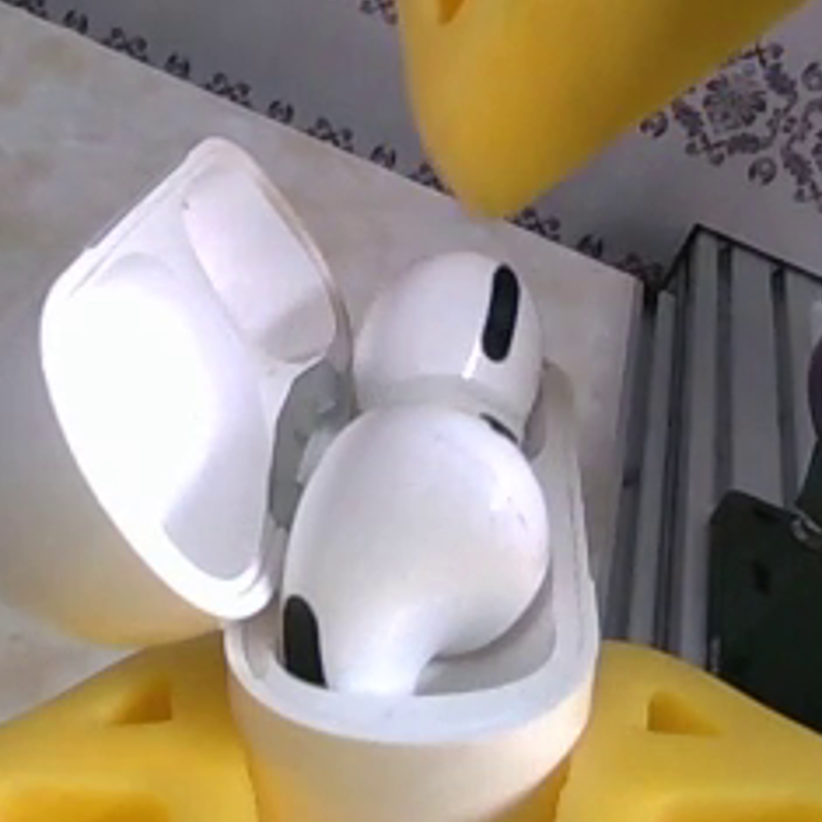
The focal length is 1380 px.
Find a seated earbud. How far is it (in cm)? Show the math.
Location: (414, 540)
Endpoints: (394, 692), (442, 406)
Size in pixels = √((442 − 394)² + (692 − 406)²) = 290 px
Real size ≈ 1.6 cm
Distance = focal length × real size / size in pixels = 1380 × 1.6 / 290 = 7.6 cm
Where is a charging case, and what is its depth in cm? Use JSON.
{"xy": [134, 424], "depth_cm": 7.5}
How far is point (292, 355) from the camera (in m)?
0.103
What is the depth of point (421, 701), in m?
0.073
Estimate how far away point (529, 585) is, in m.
0.078
